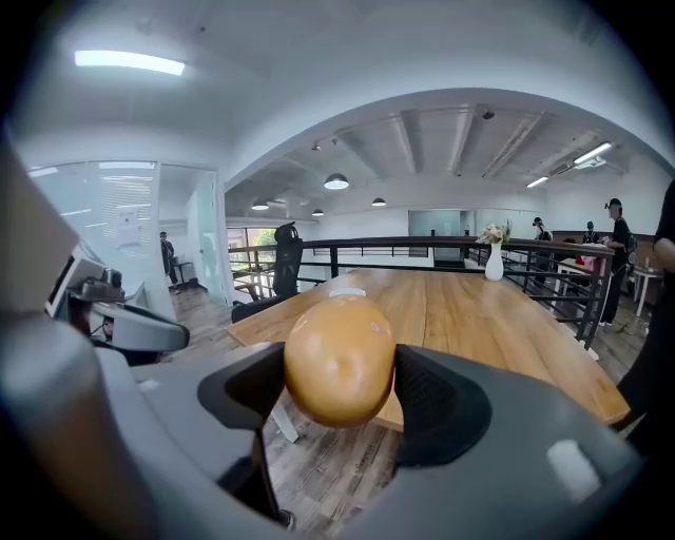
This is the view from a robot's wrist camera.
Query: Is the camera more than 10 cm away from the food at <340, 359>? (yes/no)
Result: No.
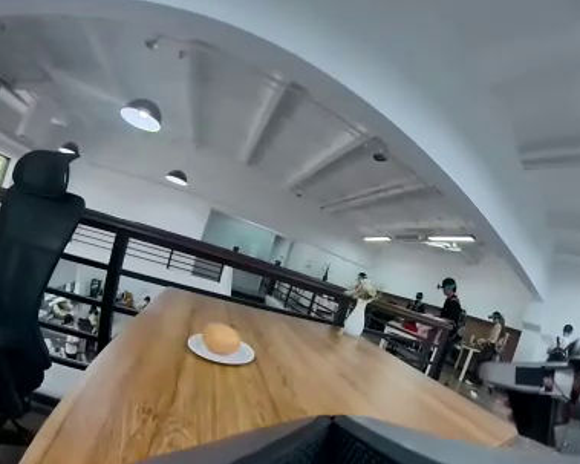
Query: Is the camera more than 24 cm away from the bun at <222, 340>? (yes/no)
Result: Yes.
